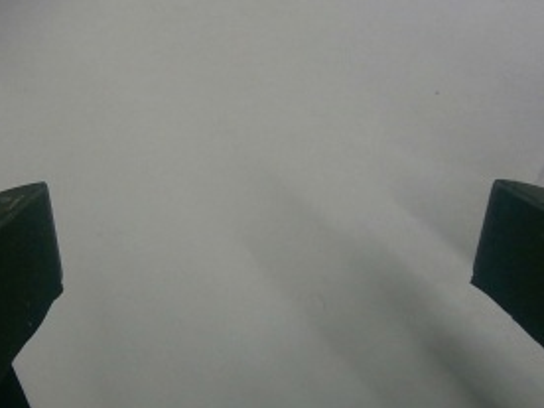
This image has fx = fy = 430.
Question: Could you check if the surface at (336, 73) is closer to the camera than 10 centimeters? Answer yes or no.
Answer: no

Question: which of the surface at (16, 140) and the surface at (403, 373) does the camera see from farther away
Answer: The surface at (16, 140) is the farther one.

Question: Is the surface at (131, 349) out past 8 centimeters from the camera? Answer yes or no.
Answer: yes

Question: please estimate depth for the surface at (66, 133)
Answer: It's roughly 20.5 centimeters from the lens.

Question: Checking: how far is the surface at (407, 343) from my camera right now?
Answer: Somewhere near 12.9 centimeters.

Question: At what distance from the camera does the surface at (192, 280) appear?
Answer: The depth is 15.5 centimeters.

